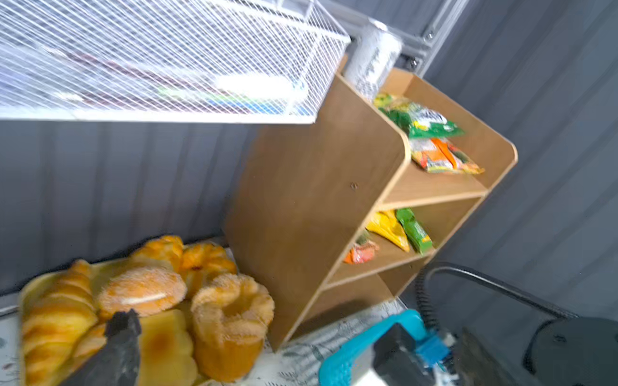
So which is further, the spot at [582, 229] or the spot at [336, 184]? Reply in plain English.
The spot at [582, 229], it's more distant.
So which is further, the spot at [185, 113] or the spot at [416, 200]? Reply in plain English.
The spot at [416, 200], it's more distant.
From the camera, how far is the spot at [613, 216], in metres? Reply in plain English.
Estimated at 0.541 m.
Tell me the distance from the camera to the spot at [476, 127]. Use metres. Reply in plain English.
Roughly 0.578 m from the viewpoint.
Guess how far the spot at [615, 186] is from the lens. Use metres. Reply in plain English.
Roughly 0.533 m.
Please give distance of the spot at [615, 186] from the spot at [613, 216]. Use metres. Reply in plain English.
It's about 0.045 m.
